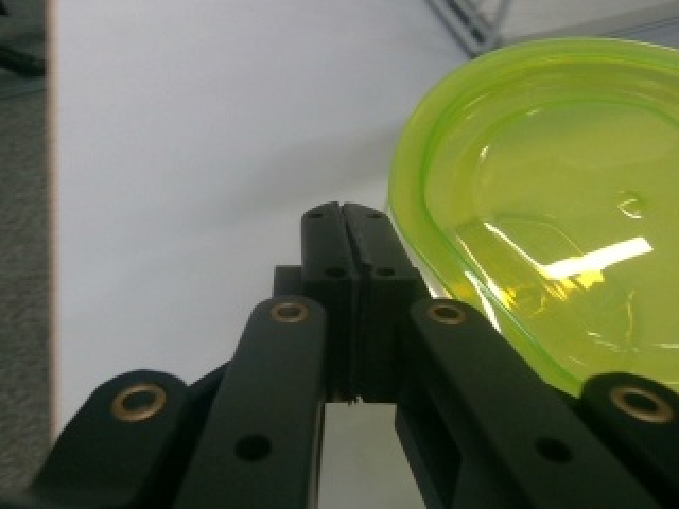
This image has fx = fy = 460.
- depth from camera for the green lid seen at x=593, y=213
Report lengths in cm. Return JSON.
- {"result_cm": 17}
- depth from camera for the point at x=436, y=463
Report lengths in cm. Return JSON.
- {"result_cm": 7}
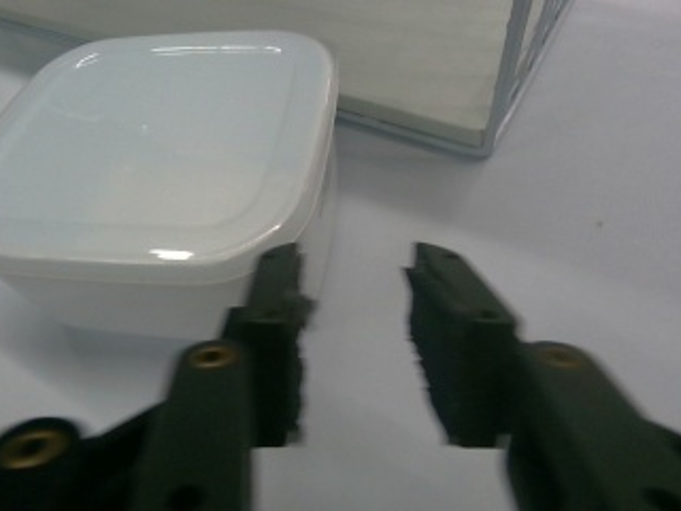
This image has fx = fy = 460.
- depth from camera for the white container seen at x=143, y=169
Report lengths in cm. Return JSON.
- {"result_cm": 15}
- depth from camera for the point at x=154, y=145
Report lengths in cm. Return JSON.
- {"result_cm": 15}
